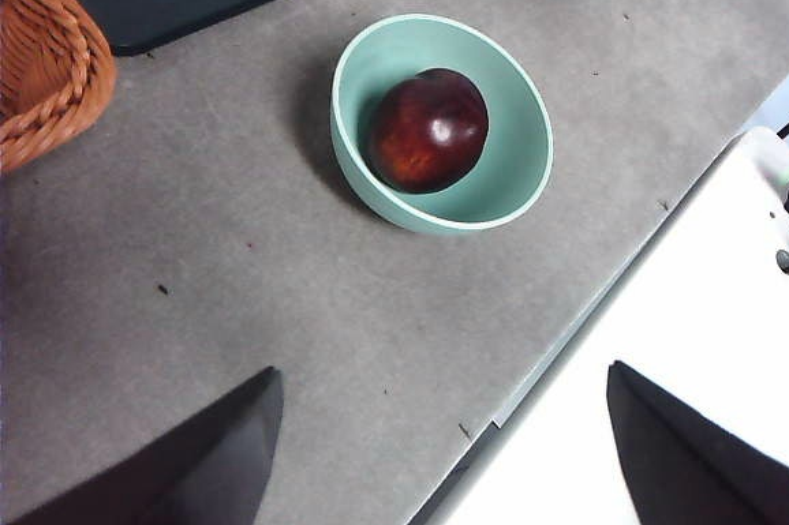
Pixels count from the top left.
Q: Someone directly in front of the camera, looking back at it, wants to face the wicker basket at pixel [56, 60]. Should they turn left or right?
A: right
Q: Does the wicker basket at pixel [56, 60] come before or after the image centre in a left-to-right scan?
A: before
